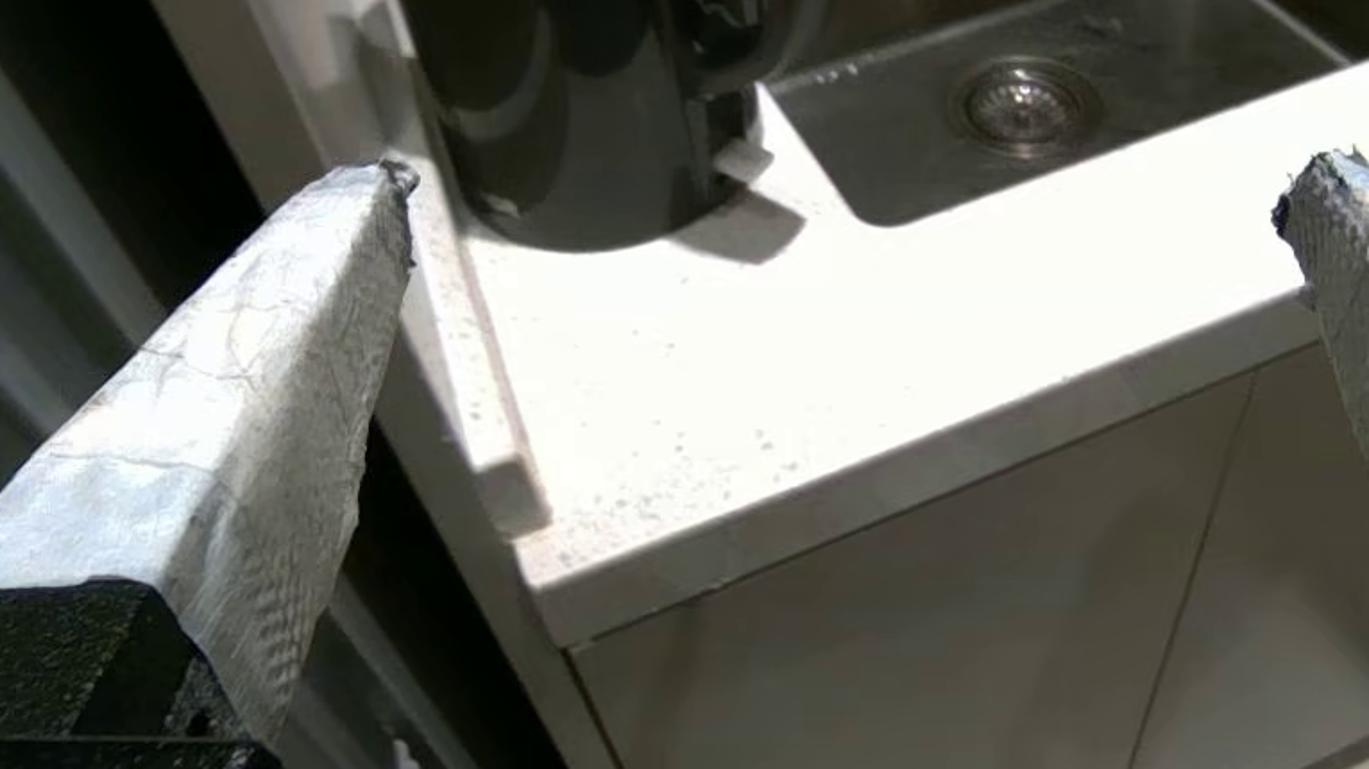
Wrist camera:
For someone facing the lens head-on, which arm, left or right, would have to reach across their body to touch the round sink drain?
right

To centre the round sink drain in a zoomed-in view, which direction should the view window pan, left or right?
right

